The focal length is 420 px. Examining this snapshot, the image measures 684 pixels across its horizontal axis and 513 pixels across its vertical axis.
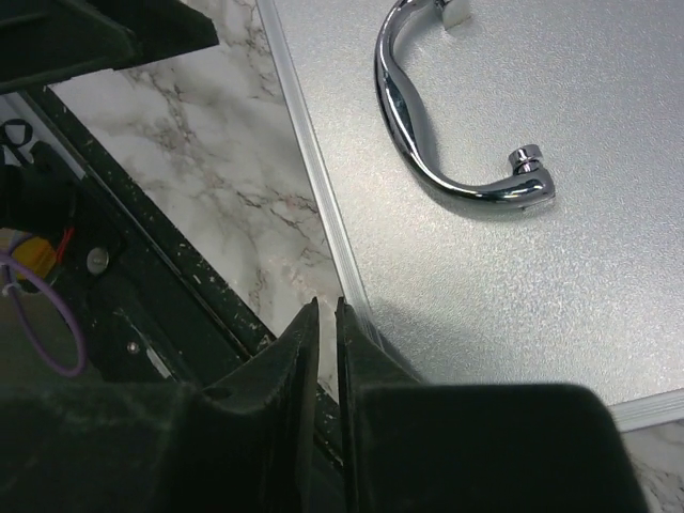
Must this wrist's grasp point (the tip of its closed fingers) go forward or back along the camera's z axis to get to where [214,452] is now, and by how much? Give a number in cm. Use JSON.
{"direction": "back", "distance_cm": 10.4}

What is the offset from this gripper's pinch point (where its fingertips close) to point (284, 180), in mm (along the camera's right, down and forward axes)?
(-47, -89, 220)

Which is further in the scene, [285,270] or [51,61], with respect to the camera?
[285,270]

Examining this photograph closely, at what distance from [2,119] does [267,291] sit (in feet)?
1.498

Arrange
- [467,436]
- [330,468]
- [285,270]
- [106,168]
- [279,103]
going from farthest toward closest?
1. [106,168]
2. [279,103]
3. [285,270]
4. [330,468]
5. [467,436]

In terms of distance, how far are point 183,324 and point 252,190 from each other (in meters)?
0.138

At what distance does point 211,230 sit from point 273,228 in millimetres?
66

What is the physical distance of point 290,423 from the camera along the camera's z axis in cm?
7.5

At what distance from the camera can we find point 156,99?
0.439m

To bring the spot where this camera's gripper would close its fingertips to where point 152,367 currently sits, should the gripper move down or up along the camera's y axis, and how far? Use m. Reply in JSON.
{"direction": "down", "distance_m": 0.081}

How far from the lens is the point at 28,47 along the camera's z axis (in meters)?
0.178

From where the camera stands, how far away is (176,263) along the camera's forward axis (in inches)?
15.71

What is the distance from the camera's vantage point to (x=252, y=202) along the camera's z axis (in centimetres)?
37.7

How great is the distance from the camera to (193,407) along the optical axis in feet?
0.128

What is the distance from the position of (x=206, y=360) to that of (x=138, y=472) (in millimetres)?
363

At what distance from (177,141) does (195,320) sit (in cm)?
18.1

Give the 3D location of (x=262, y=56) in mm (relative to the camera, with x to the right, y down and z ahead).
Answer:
(-78, -193, 396)

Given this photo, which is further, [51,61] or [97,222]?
[97,222]

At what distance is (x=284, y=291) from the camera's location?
0.353 metres

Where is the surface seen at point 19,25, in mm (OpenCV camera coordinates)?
(-136, -97, 173)

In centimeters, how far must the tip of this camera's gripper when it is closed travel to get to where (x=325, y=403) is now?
20.3

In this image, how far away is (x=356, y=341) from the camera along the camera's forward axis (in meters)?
0.106

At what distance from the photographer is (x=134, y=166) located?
43.6cm

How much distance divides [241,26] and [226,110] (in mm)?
89

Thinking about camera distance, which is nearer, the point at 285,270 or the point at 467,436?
the point at 467,436

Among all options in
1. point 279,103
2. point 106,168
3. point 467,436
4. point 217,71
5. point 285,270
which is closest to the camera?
point 467,436

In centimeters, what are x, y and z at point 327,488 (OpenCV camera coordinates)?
(-1.3, 17.5, 31.7)
